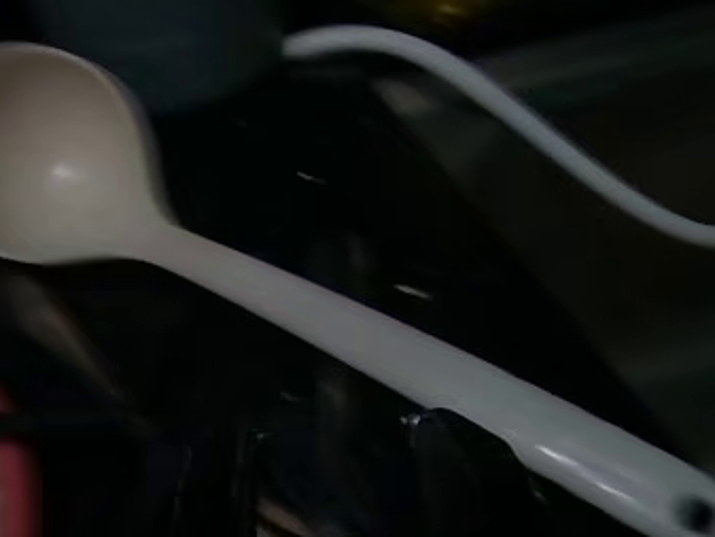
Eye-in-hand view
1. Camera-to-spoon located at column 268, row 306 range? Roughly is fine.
237 millimetres.
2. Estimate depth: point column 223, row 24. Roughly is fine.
349 millimetres.
